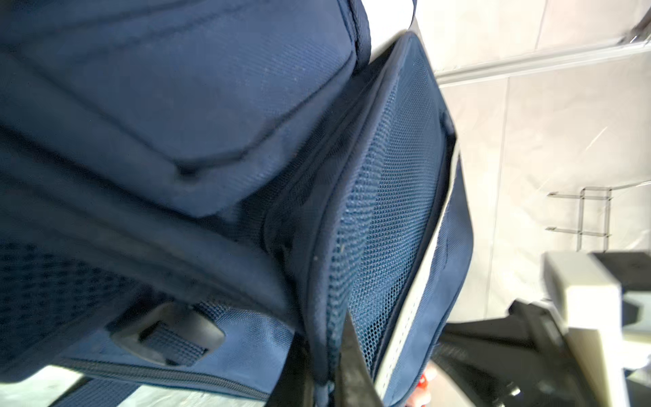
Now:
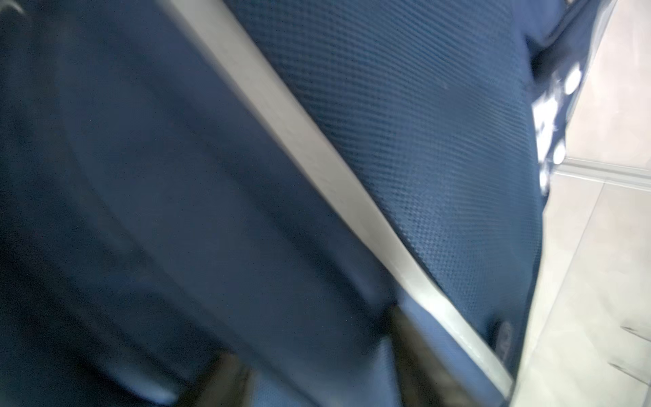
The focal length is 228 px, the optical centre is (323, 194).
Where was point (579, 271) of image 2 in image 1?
[508, 162]
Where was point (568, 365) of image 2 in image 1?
[519, 244]
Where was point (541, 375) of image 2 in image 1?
[502, 262]
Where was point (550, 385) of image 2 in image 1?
[510, 266]
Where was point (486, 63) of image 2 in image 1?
out of view
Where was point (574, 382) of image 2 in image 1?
[526, 255]
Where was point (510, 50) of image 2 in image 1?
out of view
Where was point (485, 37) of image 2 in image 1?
out of view
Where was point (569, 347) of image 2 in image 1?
[516, 229]
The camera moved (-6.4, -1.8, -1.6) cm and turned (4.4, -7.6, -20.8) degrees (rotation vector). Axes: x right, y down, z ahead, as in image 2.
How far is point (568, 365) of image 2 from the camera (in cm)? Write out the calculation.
Same point in image 1: (519, 244)
Lens distortion: small, but non-square pixels can throw off triangulation
Depth by eye ≈ 50.8 cm
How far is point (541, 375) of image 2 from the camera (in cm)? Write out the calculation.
Same point in image 1: (502, 262)
Lens distortion: small, but non-square pixels can throw off triangulation
Depth by eye ≈ 52.4 cm
